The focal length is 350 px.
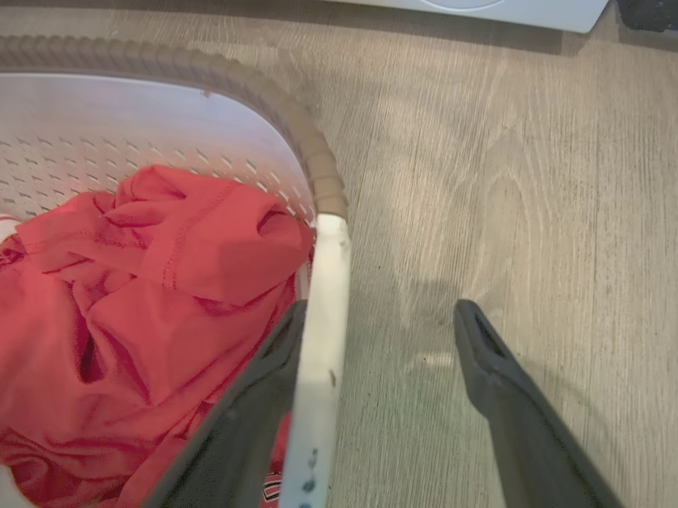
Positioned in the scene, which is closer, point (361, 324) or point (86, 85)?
point (86, 85)

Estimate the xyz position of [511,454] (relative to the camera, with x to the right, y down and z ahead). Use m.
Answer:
(0.034, 0.040, 0.066)

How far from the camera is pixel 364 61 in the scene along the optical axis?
30.4 cm

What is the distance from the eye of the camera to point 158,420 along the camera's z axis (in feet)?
0.637

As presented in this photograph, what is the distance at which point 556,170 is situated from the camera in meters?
0.258

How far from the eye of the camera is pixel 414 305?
25.3 centimetres

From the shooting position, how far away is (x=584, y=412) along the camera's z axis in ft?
0.715

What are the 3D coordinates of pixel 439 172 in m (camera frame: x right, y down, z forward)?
(0.080, -0.065, 0.272)

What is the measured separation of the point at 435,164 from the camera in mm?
274

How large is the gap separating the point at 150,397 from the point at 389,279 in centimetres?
16.2

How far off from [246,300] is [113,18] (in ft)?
1.167

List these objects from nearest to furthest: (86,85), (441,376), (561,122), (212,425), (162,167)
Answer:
(212,425) < (86,85) < (162,167) < (441,376) < (561,122)

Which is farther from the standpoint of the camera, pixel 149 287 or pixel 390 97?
pixel 390 97

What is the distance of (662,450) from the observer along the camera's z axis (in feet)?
0.670

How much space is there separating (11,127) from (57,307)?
3.85 inches

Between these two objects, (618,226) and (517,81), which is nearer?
(618,226)

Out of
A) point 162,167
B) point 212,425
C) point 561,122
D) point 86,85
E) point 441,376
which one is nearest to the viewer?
point 212,425

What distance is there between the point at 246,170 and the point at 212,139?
0.067 ft

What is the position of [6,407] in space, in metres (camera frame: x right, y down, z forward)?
(-0.185, 0.086, 0.205)

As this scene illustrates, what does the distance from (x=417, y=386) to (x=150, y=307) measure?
171mm

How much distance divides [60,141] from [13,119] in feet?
0.065

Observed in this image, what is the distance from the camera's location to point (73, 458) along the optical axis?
0.201m

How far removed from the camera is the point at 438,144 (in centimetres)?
27.7
